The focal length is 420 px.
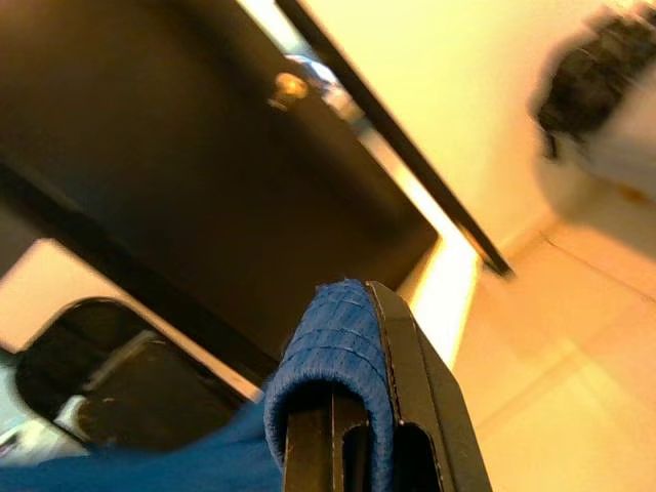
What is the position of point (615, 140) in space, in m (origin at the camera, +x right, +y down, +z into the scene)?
(0.574, -0.197, 0.828)

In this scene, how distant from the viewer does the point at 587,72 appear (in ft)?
2.829

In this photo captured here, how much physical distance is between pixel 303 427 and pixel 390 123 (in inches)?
42.40

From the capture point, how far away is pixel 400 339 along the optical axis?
3.29 inches

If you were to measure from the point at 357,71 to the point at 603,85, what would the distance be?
53.2cm

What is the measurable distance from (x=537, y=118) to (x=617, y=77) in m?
0.176

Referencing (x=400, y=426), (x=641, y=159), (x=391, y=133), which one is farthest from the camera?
(x=391, y=133)

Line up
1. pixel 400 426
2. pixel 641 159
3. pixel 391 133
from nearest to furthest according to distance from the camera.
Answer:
pixel 400 426
pixel 641 159
pixel 391 133

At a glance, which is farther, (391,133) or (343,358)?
(391,133)

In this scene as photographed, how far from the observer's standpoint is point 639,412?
2.608 feet

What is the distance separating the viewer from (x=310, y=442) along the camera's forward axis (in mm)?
67

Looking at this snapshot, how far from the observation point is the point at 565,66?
911 mm

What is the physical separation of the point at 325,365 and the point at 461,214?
116.3 centimetres

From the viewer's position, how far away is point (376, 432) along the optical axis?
66 millimetres

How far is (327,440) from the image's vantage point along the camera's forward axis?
6.7 cm

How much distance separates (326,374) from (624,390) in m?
1.005

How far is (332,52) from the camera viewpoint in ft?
3.388

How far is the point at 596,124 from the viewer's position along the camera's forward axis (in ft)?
2.865

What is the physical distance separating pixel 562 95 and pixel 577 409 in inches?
26.56

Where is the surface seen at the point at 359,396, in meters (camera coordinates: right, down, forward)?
(0.005, 0.026, 0.069)

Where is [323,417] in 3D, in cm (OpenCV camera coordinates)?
(-0.1, 3.1, 7.1)

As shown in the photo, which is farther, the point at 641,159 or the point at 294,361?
the point at 641,159
